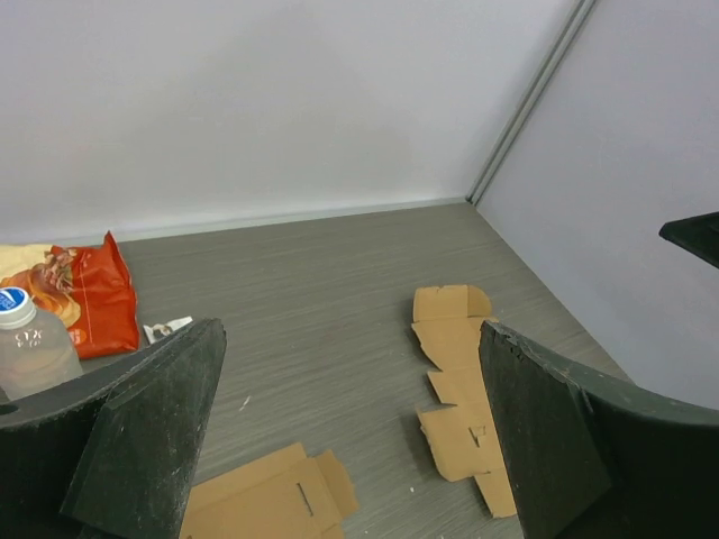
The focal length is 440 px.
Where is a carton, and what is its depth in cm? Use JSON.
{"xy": [451, 313], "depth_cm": 78.0}
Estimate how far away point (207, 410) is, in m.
0.13
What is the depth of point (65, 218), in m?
0.65
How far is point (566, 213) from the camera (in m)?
0.92
